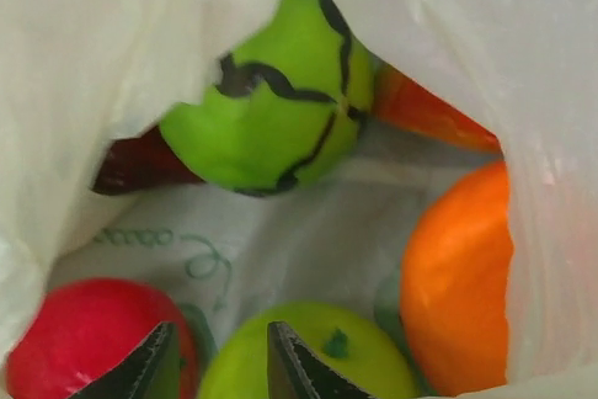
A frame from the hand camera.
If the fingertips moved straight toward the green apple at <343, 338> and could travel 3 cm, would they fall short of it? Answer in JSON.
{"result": true}
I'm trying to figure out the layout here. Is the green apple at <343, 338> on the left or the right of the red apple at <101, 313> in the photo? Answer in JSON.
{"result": "right"}
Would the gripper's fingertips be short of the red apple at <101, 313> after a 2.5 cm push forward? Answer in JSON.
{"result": true}
